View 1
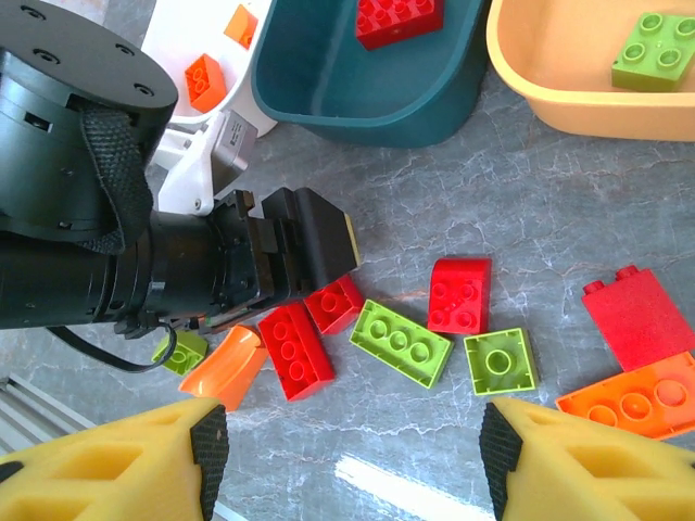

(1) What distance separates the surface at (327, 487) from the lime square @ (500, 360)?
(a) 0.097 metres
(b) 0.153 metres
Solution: (b)
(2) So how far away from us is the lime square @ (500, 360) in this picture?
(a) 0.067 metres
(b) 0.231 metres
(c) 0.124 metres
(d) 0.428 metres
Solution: (b)
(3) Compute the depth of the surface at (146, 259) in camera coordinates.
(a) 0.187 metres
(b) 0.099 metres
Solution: (a)
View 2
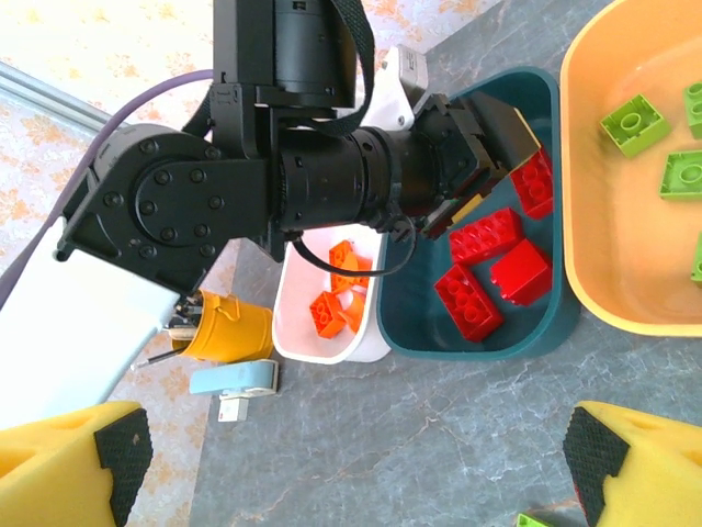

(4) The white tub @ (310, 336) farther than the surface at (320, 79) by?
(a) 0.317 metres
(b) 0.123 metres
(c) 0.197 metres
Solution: (a)
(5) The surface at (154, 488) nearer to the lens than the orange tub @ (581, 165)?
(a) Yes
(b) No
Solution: (b)
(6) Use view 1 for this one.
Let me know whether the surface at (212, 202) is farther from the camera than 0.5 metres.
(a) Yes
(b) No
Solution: (b)
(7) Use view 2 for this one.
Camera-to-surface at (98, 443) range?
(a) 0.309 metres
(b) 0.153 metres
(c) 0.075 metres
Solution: (c)
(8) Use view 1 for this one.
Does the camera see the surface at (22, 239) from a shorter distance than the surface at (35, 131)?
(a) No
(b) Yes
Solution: (a)
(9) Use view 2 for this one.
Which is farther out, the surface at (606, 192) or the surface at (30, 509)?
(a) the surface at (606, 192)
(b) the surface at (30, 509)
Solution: (a)
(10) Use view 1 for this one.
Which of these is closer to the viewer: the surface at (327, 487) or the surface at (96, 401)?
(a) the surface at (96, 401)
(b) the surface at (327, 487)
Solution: (b)
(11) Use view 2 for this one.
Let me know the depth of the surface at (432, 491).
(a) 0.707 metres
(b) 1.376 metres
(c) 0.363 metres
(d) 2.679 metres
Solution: (c)
